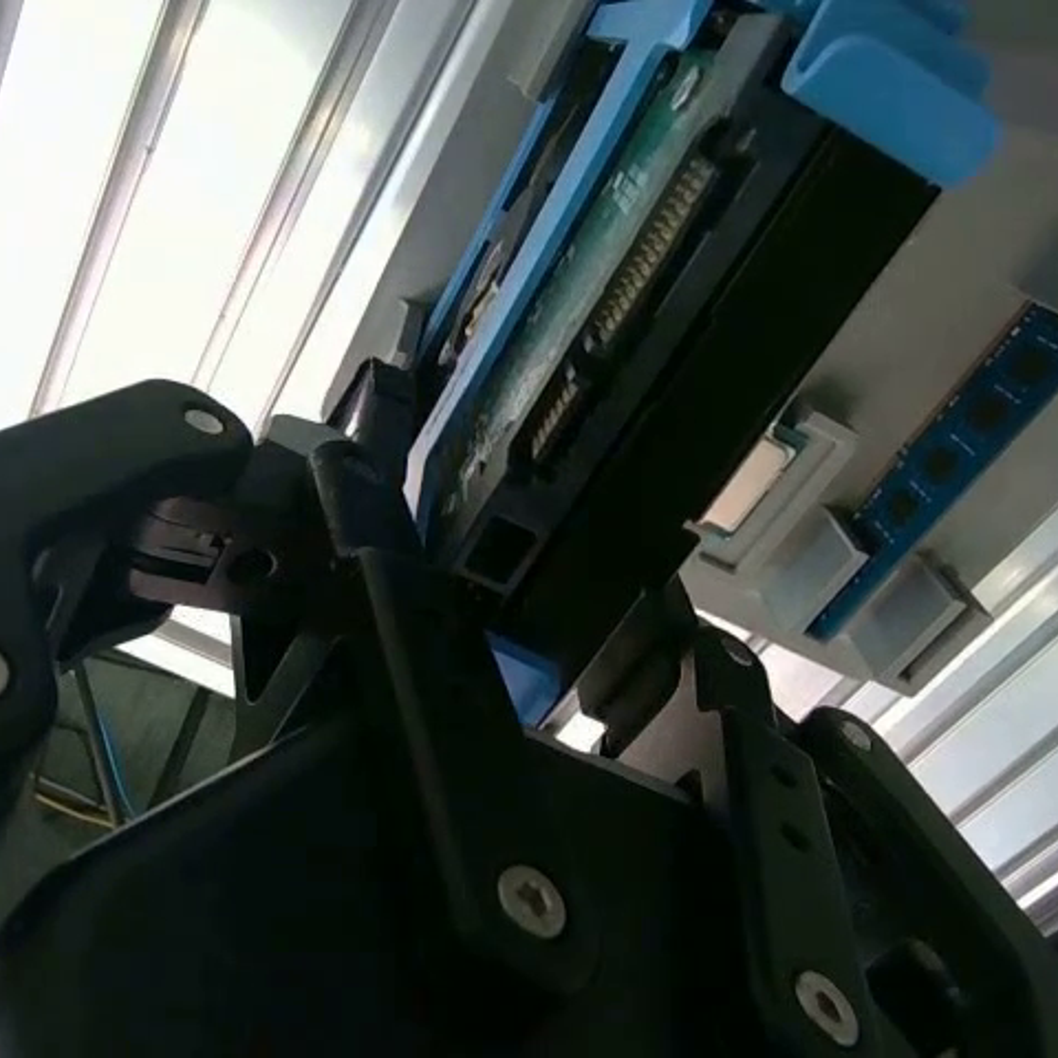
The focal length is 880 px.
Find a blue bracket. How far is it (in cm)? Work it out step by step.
Pixel: (884, 67)
Opposite edges: (790, 93), (981, 93)
Apparent span = 981 - 790 = 191 px
Real span ~ 1.5 cm
Depth = focal length * real span / apparent span = 880 * 1.5 / 191 = 6.9 cm
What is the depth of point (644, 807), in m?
0.090
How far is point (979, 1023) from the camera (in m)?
0.083
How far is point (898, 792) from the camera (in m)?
0.105
